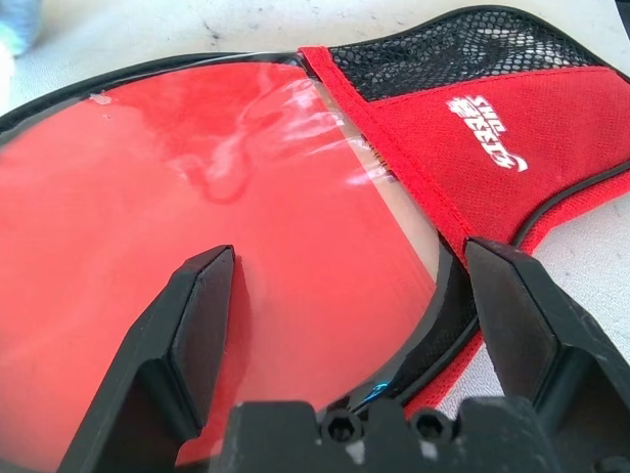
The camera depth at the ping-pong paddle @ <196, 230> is 135 millimeters.
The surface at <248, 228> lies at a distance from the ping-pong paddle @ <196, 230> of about 17 millimeters.
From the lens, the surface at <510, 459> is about 53 millimeters away.
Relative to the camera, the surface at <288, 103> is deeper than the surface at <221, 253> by 48 millimeters.
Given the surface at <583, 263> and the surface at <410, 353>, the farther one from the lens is the surface at <583, 263>.
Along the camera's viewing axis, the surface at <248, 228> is 137 millimeters out.
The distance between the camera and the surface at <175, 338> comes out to 79 millimeters.
